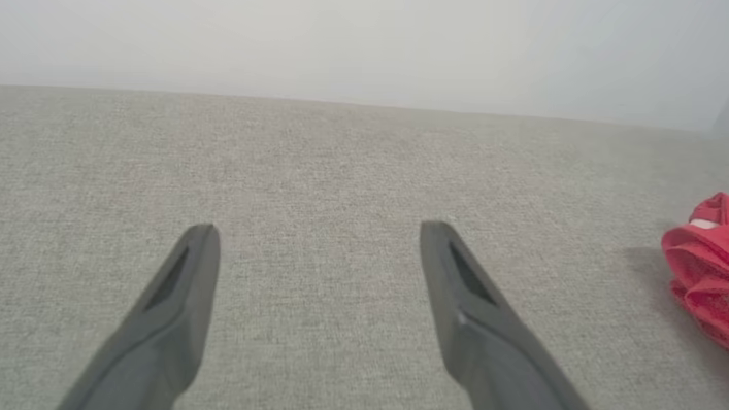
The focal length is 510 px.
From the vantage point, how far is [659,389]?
214 millimetres

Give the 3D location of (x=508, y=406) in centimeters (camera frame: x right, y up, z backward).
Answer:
(1.9, -2.7, -7.1)

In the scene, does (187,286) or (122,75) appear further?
(122,75)

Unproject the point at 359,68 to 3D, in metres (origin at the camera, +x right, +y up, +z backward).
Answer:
(-0.007, 0.155, -0.555)

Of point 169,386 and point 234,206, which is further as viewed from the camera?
point 234,206

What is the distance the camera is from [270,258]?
0.745 feet

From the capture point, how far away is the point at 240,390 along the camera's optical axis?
0.601ft

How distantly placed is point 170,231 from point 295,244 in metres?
0.059

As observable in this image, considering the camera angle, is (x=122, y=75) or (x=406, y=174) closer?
(x=406, y=174)

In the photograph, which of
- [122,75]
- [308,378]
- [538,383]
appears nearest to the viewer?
[538,383]

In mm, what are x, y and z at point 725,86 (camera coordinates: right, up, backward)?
(499, 166, -713)

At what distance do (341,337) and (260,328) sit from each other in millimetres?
32

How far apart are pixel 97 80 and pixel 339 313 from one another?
0.424m

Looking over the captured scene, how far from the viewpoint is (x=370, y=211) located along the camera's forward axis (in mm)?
259

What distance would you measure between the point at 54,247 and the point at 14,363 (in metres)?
0.058

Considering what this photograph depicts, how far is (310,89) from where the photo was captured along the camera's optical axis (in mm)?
555

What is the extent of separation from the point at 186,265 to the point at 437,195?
0.676 ft

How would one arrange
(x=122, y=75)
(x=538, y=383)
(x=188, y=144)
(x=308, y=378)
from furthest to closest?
(x=122, y=75) → (x=188, y=144) → (x=308, y=378) → (x=538, y=383)

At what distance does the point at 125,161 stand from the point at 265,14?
0.283 meters

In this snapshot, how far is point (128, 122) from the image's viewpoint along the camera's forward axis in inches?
11.73

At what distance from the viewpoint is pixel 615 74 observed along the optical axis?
651mm

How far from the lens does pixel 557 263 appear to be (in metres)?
0.261

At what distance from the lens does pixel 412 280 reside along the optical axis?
228 millimetres
